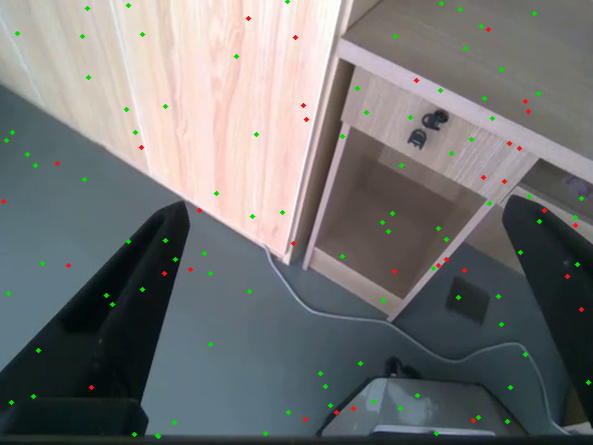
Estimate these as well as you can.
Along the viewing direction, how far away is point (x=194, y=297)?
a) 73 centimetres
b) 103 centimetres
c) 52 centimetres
b
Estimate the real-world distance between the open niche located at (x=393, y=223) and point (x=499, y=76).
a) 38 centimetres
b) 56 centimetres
b
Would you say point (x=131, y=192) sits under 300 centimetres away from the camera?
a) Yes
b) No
a
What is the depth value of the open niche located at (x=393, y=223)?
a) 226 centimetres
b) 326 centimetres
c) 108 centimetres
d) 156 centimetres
c
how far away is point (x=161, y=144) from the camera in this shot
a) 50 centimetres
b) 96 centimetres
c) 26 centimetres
b
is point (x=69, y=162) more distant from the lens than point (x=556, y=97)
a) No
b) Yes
b
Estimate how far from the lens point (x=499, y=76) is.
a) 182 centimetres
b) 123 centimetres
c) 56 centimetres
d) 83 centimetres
c
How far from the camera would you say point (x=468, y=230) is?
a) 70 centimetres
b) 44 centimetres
a
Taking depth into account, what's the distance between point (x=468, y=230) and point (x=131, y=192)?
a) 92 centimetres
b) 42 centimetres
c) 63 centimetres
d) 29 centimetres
a
